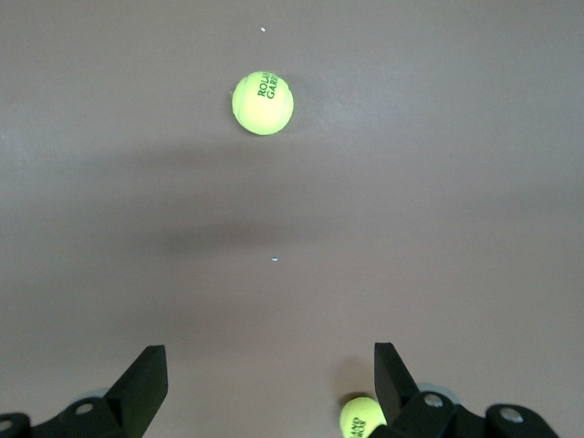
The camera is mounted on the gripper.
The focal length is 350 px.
[request] What is the depth value of the surface at <387, 160> (cm)? Number only.
[reply] 44.6
[request] Not the pixel distance, the real one: how far is the surface at <486, 378> from the surface at <387, 160> (cm)? Number only.
[reply] 37.3
[request] From the camera, how far is the surface at <80, 389> (cm)? Number only.
[reply] 51.5
[request] Does the surface at <145, 195> sit beyond the 110 centimeters mark from the camera?
[reply] nope
[request] 100 centimeters — is the surface at <16, 187> closer than that to the camera?
[reply] yep
[request] Give the depth of the surface at <175, 196> relative to the camera. Use cm. Number only.
[reply] 44.8
[request] Camera-wise, the surface at <121, 124> or the surface at <486, 378>, which is closer?
[reply] surface at <121, 124>
